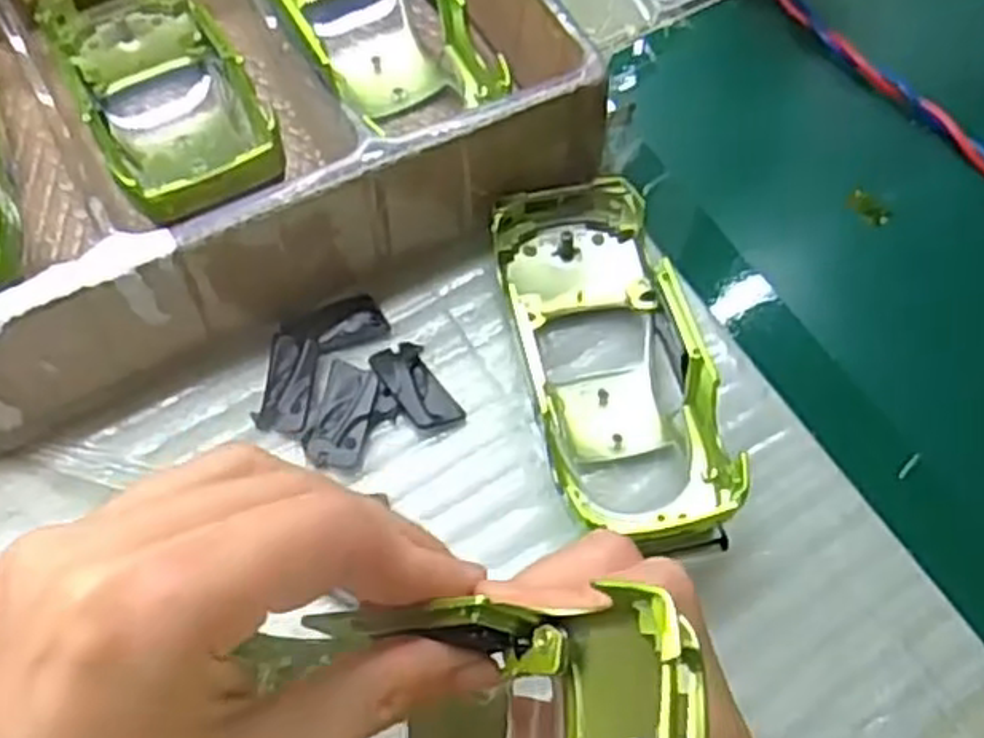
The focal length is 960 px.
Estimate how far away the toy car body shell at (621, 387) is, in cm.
30.7
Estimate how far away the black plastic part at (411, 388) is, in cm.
31.3
